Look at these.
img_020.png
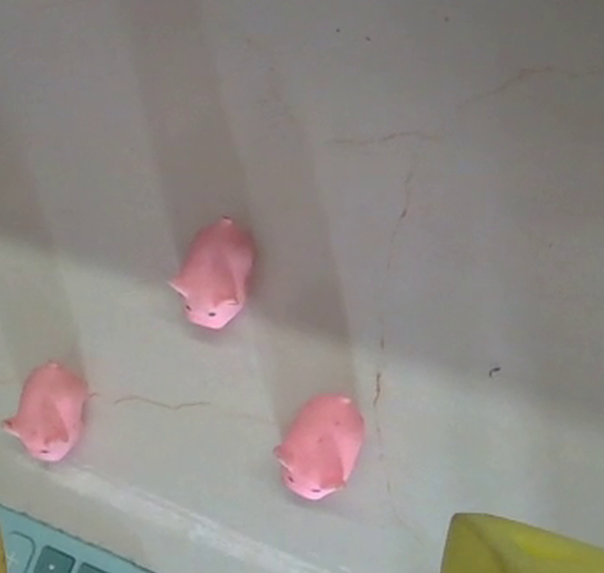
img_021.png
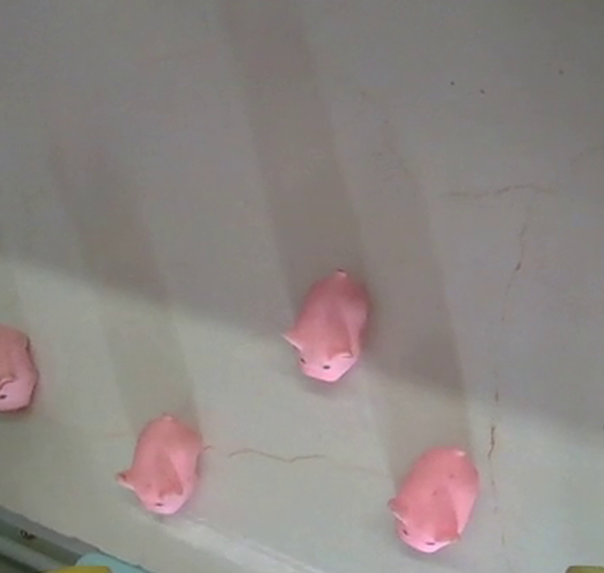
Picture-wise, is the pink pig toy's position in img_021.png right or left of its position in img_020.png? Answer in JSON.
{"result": "right"}
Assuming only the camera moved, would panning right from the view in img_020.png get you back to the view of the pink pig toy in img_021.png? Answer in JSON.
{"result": "no"}
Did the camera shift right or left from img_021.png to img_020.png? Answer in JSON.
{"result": "right"}
